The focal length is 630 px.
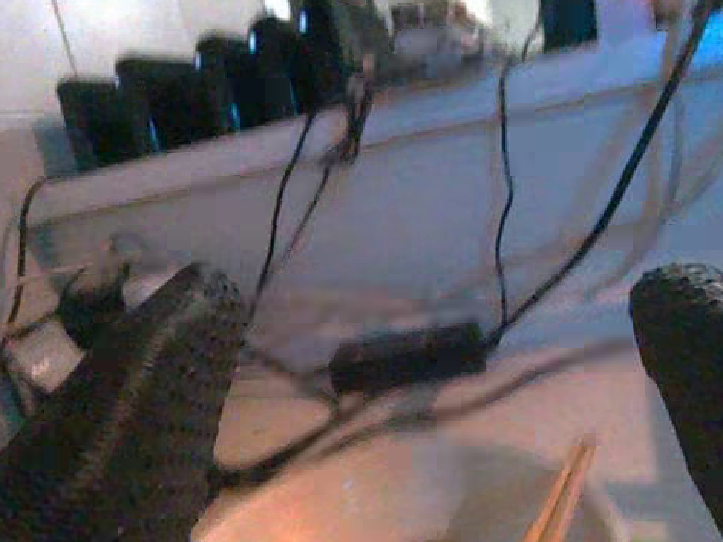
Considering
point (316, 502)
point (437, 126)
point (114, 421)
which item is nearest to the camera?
point (114, 421)

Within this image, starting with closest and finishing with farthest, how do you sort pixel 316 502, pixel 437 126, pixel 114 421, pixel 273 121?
1. pixel 114 421
2. pixel 316 502
3. pixel 437 126
4. pixel 273 121

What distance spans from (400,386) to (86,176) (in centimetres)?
39.9

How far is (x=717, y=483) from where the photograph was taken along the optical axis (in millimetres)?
77

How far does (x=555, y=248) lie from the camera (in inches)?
19.23

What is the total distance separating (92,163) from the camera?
70.1 centimetres

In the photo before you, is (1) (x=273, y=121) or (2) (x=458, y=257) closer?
(2) (x=458, y=257)

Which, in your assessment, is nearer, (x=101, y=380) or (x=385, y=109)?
(x=101, y=380)

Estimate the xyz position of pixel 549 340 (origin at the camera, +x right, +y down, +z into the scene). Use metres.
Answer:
(0.157, 0.058, 0.514)

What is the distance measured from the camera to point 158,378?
0.237 ft

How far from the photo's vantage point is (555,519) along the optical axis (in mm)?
207

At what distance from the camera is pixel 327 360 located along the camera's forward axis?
583 mm

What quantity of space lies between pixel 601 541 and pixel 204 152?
495 millimetres

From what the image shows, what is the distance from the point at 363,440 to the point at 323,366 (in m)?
0.136

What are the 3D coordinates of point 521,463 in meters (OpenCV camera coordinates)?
(0.068, 0.081, 0.262)

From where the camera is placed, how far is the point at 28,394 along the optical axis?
0.609 m

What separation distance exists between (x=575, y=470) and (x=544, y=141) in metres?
0.301

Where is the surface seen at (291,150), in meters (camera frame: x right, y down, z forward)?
(-0.062, -0.108, 0.551)

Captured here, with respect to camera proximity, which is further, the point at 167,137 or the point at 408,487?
the point at 167,137

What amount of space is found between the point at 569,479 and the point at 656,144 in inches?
11.96

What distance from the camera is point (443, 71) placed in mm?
445

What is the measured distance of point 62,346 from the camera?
0.543m

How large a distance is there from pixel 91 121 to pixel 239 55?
192 millimetres
